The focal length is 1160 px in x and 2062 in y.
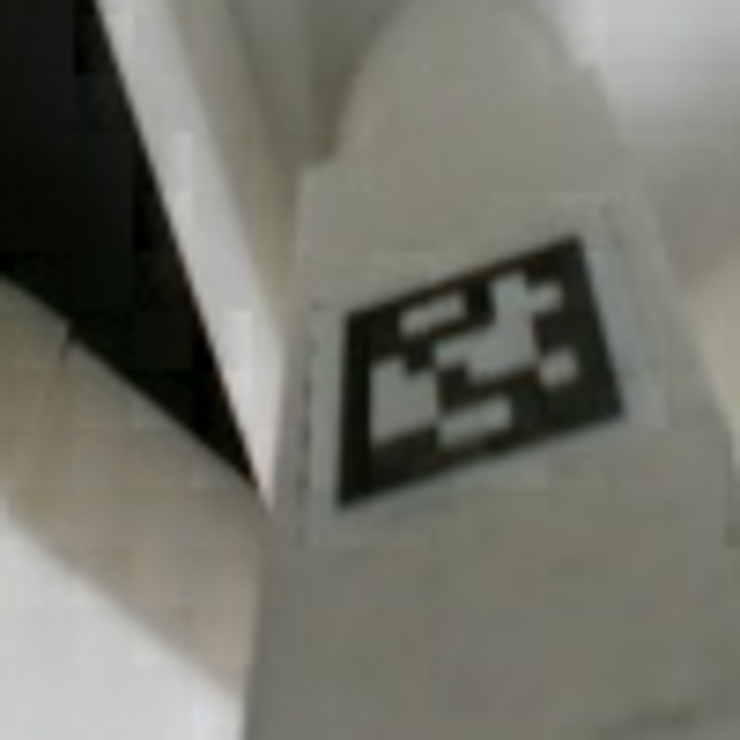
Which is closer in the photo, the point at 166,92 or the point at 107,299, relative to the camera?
the point at 166,92

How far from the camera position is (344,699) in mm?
69

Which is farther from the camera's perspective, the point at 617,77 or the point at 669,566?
the point at 617,77

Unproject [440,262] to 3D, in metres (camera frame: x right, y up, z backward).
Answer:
(0.006, 0.005, -0.102)

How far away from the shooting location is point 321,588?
0.076 meters

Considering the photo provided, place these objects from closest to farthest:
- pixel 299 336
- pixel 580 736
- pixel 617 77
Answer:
pixel 580 736 < pixel 299 336 < pixel 617 77

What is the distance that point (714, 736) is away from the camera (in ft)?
0.201

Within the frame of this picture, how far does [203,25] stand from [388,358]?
0.154ft

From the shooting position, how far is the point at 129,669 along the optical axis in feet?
0.440

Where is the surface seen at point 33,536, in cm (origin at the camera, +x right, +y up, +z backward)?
(-3.8, -1.1, -13.2)

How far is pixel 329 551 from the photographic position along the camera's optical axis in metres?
0.079

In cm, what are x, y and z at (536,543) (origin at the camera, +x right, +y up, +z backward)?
(1.0, -0.6, -7.4)

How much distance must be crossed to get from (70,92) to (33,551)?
3.6 centimetres

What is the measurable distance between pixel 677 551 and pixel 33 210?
10.5cm

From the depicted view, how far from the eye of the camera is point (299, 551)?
0.079 m

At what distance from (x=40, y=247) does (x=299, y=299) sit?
63mm

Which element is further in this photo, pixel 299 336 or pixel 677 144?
pixel 677 144

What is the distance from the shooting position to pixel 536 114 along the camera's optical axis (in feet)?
0.380

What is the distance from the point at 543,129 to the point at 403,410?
0.107 ft

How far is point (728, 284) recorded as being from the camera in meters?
0.150

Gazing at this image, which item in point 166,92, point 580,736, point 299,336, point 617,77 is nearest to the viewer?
point 580,736

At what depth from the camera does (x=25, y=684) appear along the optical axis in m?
0.134
